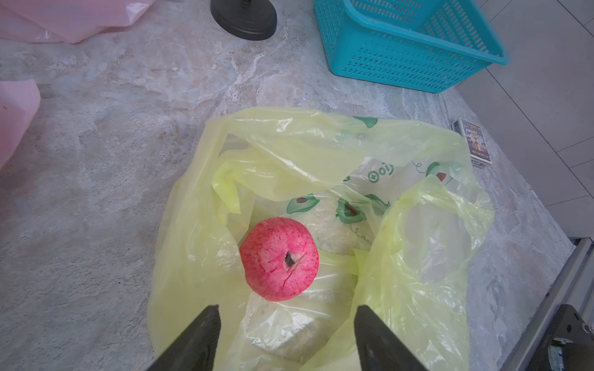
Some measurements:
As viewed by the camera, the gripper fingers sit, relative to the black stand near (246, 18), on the right.
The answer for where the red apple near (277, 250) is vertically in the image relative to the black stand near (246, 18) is down.
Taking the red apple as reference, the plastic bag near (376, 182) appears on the right side in the photo.
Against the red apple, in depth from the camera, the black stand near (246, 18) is farther.
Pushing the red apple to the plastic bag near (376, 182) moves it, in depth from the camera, farther
